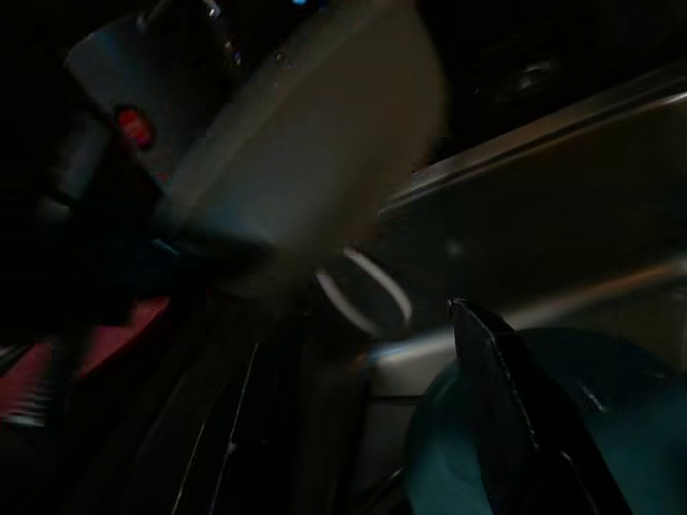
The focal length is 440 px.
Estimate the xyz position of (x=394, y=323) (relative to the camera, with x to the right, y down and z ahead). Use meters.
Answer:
(0.054, 0.078, 0.464)

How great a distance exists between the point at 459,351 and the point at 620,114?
11.96 inches

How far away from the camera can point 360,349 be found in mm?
485

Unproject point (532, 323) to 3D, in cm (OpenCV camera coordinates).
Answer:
(18.6, 7.2, 42.7)

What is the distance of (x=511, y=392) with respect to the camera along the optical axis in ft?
0.25

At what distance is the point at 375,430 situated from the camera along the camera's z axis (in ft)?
1.47

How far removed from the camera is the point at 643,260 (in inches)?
15.35

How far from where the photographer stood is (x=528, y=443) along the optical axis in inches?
2.68

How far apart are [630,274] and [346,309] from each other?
27.1cm

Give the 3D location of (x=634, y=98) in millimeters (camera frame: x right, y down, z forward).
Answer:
(210, -110, 313)

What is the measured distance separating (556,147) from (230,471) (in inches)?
13.75

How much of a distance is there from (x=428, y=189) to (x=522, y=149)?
0.08 metres

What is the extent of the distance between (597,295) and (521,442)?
1.316 ft

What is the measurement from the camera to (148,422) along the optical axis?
347mm

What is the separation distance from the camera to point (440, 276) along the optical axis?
427 mm

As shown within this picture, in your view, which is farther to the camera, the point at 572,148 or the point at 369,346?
the point at 369,346

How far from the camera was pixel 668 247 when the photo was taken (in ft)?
1.24

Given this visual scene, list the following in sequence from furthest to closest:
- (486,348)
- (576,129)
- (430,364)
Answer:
(430,364), (576,129), (486,348)

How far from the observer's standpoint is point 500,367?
0.08 metres

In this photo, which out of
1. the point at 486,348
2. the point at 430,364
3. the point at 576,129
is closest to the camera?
the point at 486,348

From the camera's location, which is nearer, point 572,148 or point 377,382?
point 572,148

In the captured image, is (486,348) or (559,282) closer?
(486,348)

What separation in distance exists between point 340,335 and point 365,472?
13.7 cm
